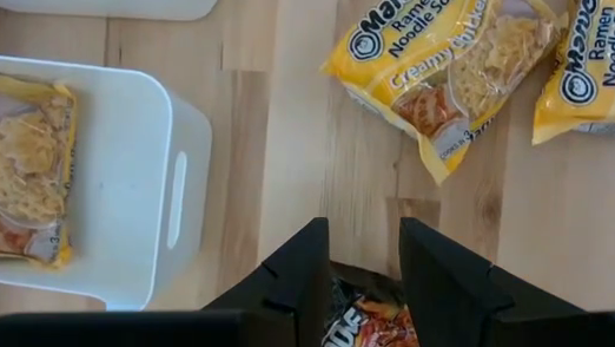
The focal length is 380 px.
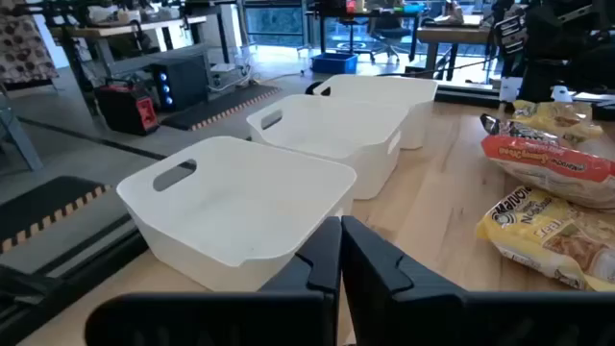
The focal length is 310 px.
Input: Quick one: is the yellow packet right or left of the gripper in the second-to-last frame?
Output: right
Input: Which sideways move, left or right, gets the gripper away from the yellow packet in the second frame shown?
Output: left
